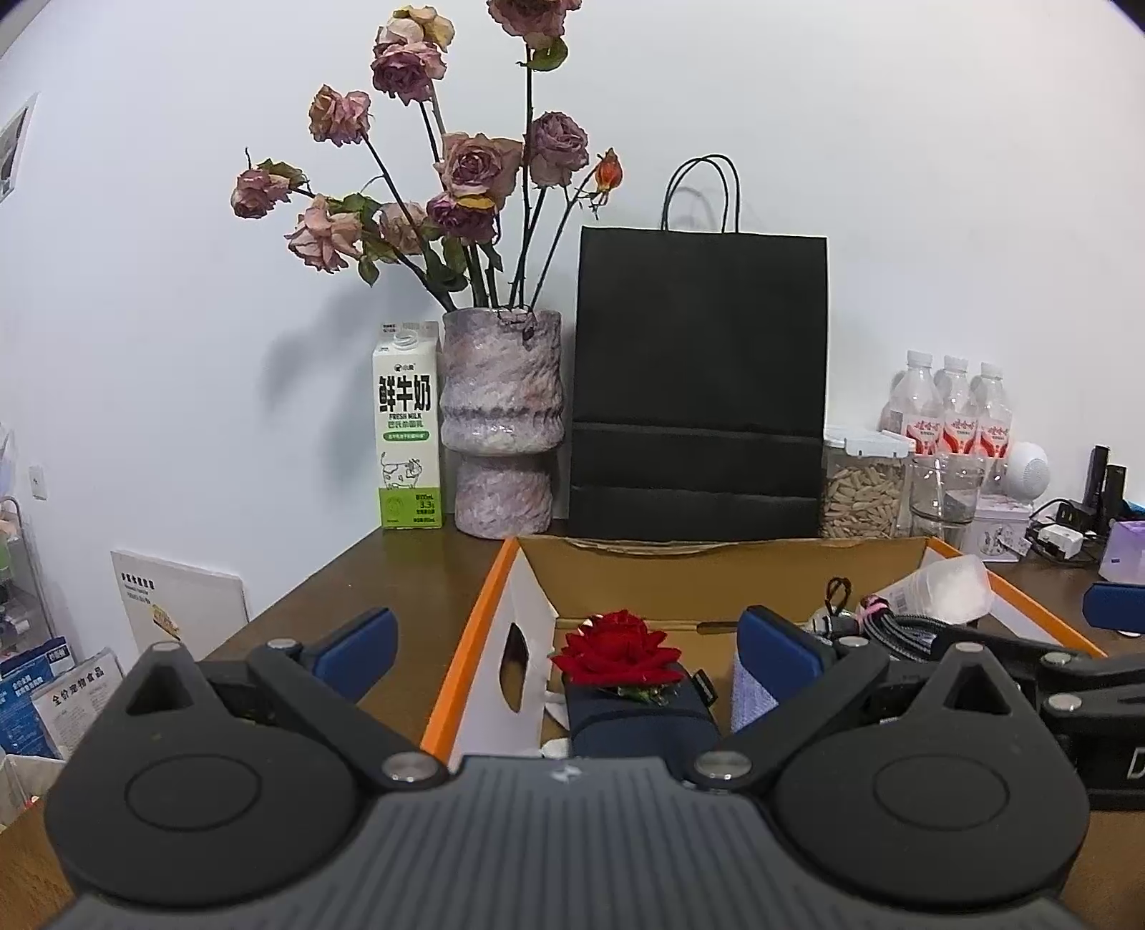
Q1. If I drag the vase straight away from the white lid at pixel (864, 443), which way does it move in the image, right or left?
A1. left

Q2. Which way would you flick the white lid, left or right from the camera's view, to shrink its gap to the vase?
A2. left

